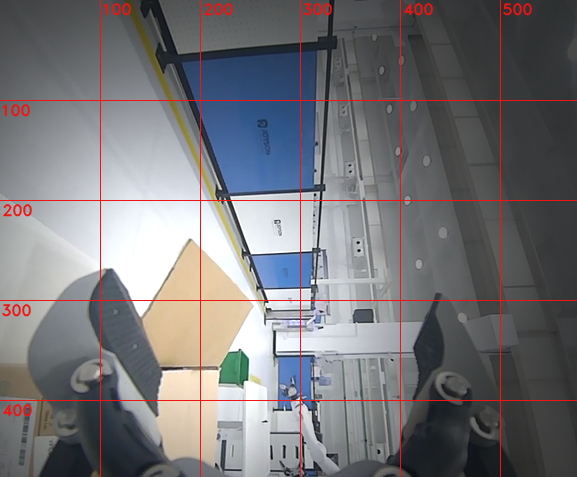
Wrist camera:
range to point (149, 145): 7 feet.
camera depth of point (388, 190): 25 feet.
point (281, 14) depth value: 6 feet.
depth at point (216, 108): 8 feet.
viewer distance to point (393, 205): 24 feet.
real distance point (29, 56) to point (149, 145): 3 feet.
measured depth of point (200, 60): 7 feet.
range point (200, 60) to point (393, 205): 20 feet.
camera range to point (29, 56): 4 feet.
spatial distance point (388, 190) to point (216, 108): 19 feet.
